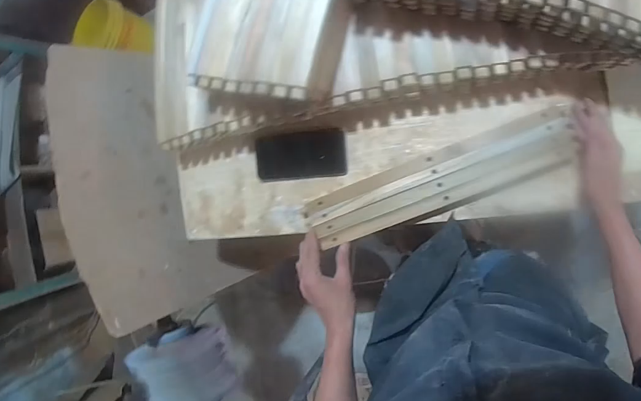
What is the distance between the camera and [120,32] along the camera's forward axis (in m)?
1.53

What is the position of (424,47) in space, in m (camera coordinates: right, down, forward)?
(0.132, -0.205, 0.463)

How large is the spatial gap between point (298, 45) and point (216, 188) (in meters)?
0.34

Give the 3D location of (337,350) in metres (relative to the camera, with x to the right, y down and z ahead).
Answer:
(0.017, 0.212, 0.509)

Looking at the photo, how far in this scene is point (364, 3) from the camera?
18.62 inches

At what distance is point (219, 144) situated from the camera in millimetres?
667

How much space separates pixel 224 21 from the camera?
47.9cm

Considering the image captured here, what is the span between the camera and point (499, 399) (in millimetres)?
228

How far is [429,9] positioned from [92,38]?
185.2cm

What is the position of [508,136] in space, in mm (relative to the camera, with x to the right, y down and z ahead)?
(270, -94, 495)

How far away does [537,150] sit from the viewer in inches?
18.95

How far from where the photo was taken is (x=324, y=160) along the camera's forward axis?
607 millimetres

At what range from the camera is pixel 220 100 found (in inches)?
22.57

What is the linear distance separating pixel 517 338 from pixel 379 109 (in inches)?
15.07

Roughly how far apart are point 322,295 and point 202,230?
0.30 metres

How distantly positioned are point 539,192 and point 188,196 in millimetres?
627

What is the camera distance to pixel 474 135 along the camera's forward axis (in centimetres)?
51.9
